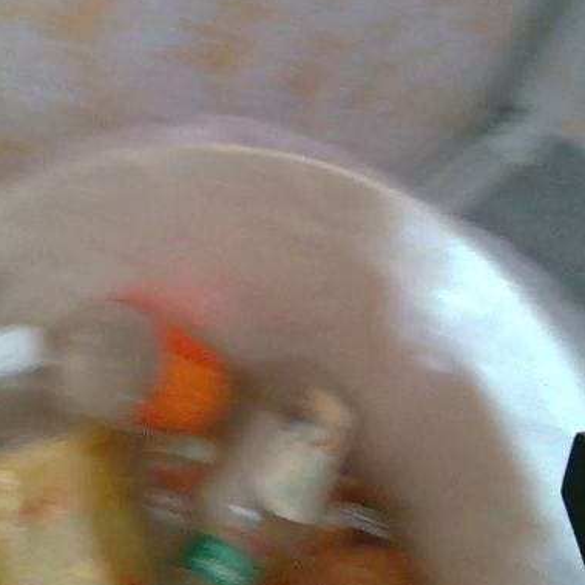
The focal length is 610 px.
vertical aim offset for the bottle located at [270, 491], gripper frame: Down: 0.181m.
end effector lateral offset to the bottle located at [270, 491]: Right: 0.003m.
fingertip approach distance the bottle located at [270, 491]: 0.155m.
